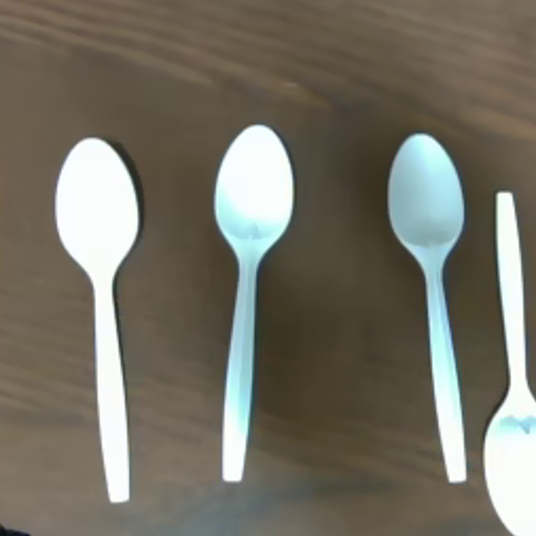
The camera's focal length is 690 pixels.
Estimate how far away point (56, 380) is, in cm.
31.1
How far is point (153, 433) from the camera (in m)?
0.309
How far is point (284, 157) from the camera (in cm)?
33.8
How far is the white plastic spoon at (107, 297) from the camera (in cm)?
32.7
